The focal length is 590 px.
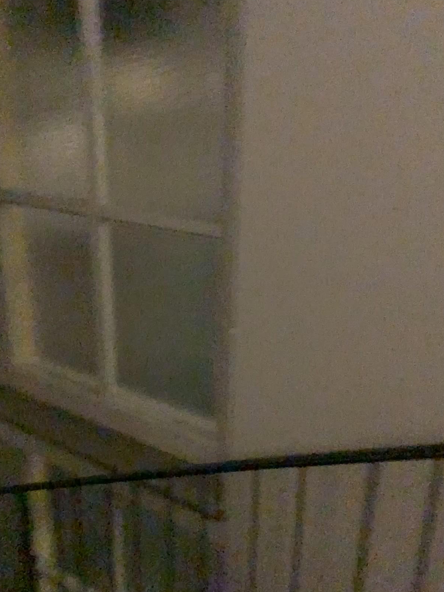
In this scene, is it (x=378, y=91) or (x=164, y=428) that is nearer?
(x=378, y=91)

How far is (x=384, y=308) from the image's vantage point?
157cm

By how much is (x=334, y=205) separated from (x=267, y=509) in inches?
41.3

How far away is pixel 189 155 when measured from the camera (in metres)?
2.08

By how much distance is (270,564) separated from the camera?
2044mm

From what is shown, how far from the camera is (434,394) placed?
155 centimetres

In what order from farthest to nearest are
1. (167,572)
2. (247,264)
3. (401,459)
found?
(167,572) → (247,264) → (401,459)

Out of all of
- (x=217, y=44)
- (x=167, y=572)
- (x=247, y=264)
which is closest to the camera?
(x=247, y=264)

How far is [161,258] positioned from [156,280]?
0.33ft

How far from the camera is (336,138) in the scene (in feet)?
4.97

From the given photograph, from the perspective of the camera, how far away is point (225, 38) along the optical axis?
1.86 meters

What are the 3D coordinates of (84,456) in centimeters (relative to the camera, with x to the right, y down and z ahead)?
(-60, 70, 259)

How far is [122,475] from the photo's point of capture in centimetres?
238

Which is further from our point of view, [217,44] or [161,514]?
[161,514]

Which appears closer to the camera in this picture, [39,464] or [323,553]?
[323,553]

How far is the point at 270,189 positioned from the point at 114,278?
39.1 inches

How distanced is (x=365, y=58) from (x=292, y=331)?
0.76 meters

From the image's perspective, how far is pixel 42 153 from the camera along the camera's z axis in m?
2.62

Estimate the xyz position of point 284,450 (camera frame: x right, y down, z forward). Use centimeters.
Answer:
(20, 49, 188)

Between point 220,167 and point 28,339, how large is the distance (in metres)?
1.45

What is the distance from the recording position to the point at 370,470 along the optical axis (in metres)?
1.71

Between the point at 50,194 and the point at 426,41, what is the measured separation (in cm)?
171

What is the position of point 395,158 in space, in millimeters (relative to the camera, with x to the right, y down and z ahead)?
(423, -335, 1446)
